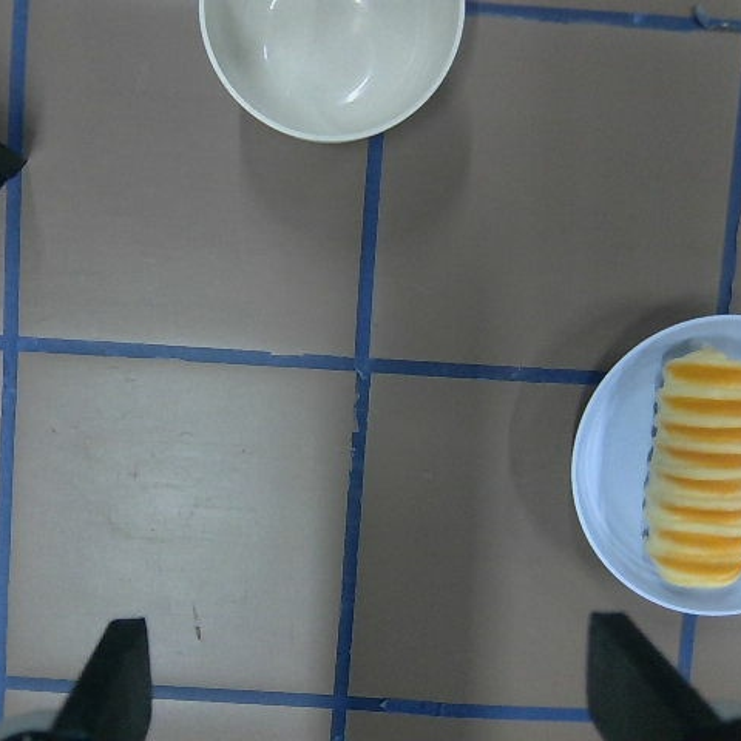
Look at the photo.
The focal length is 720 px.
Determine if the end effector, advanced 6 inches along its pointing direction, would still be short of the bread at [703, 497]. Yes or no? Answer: Yes
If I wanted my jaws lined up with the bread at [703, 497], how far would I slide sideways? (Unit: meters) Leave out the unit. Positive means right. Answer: 0.236
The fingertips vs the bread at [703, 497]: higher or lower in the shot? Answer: Lower
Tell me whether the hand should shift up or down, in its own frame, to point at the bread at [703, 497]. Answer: down
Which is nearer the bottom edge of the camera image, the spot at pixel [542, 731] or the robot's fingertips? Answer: The spot at pixel [542, 731]
